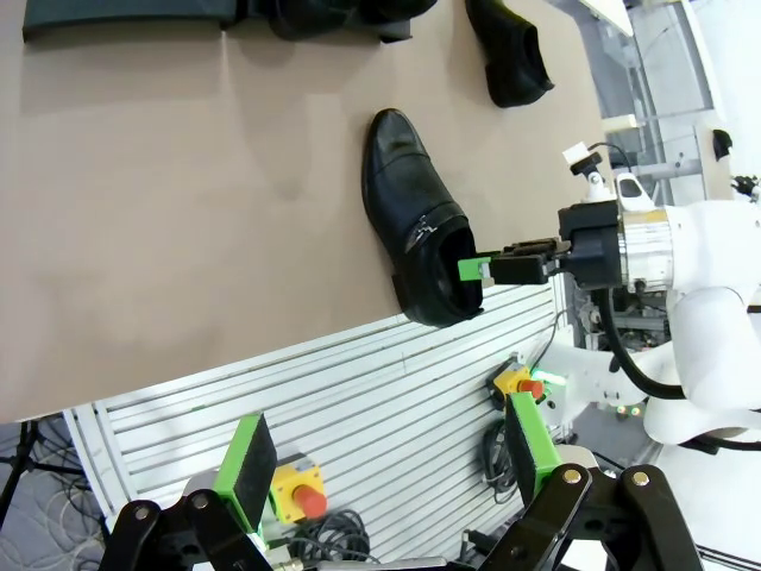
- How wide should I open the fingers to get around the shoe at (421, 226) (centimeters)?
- About 10.0 cm across.
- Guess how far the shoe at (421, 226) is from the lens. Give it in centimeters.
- 47.1 cm.
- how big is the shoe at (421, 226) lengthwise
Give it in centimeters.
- It measures roughly 26.9 cm.
